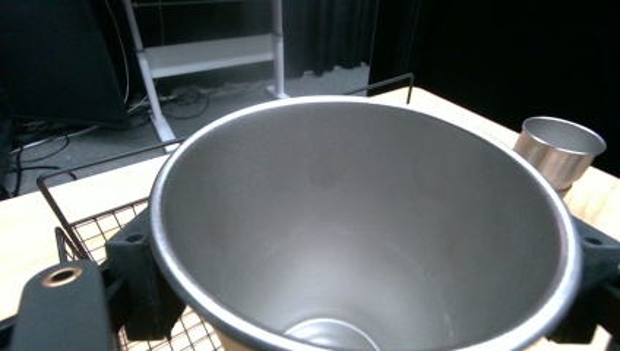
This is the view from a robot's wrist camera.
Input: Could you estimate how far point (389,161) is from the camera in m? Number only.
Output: 0.10
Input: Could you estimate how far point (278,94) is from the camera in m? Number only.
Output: 1.93
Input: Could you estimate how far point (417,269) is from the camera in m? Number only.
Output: 0.10
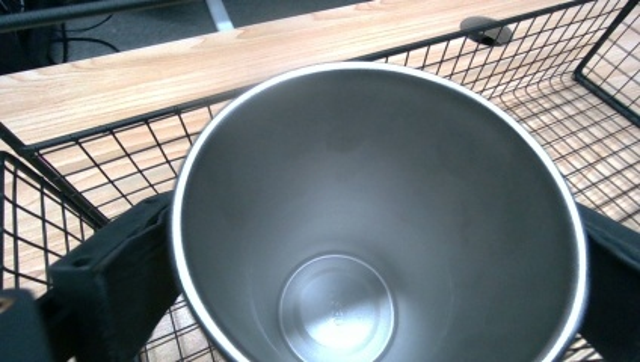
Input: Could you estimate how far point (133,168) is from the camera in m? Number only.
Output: 0.21
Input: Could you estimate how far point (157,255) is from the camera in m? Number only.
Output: 0.07
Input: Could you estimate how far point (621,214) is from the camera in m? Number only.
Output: 0.20
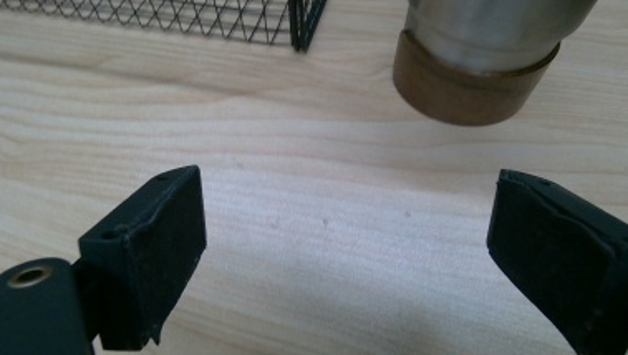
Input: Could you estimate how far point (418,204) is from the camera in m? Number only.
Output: 0.15
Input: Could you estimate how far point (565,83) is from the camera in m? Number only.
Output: 0.18
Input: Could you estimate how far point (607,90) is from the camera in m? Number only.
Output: 0.18
